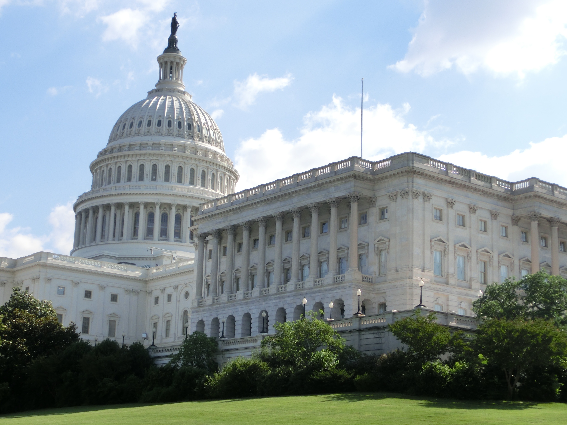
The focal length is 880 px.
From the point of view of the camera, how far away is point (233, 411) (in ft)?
161

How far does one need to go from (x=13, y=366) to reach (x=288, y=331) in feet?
88.1

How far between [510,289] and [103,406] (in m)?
32.8

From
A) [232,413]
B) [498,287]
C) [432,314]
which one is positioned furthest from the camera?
[498,287]

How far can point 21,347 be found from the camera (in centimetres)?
7648

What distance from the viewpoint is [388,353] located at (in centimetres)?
5720

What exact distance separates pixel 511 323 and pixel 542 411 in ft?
24.1

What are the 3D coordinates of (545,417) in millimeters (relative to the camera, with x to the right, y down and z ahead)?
(12623, 9893, 42298)

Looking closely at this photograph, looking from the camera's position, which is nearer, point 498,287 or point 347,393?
point 347,393

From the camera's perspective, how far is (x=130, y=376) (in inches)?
2809

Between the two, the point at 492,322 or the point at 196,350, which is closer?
the point at 492,322

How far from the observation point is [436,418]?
40663mm

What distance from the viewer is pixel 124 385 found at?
7053 cm

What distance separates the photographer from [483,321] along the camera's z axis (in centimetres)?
6191

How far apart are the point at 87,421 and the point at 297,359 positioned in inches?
624

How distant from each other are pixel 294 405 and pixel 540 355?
14434 mm

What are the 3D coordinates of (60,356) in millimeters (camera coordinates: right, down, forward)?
(-19109, 12392, 75292)

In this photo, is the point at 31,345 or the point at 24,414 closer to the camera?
the point at 24,414

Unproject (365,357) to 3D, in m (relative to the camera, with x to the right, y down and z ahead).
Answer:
(5.54, 9.81, 59.22)

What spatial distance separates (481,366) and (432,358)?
3.58 meters

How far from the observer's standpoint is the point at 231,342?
7810 cm

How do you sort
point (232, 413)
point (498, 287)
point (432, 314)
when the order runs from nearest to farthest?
point (232, 413)
point (432, 314)
point (498, 287)

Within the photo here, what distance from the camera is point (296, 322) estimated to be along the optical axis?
6461 cm
